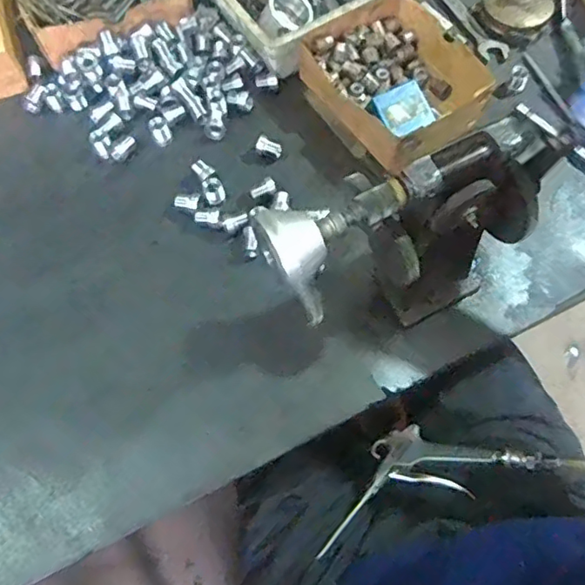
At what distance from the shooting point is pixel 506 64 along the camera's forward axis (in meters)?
0.619

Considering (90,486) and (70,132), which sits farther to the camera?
(70,132)

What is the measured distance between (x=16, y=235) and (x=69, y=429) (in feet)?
0.648

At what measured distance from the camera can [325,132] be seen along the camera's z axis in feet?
1.981

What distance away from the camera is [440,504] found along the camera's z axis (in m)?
0.533

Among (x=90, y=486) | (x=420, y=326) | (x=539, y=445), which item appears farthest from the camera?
(x=539, y=445)

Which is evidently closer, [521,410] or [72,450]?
[72,450]

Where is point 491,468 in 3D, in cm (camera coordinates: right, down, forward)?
(19.7, 17.4, 55.0)

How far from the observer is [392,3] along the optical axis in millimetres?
598

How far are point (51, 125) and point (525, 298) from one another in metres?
0.498

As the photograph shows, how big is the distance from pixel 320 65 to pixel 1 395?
429mm

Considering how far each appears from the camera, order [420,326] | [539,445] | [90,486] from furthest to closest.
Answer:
[539,445] > [420,326] > [90,486]

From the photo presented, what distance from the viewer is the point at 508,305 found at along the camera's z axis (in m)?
0.508

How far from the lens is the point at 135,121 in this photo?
0.583m

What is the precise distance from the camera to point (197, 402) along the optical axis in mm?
472

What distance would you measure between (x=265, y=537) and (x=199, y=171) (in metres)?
0.355

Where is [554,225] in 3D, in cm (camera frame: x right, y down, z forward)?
(25.4, -6.4, 54.1)

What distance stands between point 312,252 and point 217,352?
18.9 cm

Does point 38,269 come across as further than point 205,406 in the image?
Yes

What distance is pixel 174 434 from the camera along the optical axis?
0.461 metres

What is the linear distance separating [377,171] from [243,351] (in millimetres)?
230

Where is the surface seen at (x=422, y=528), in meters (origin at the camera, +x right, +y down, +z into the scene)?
(0.122, 0.220, 0.519)

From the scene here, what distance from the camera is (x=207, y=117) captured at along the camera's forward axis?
0.582 metres
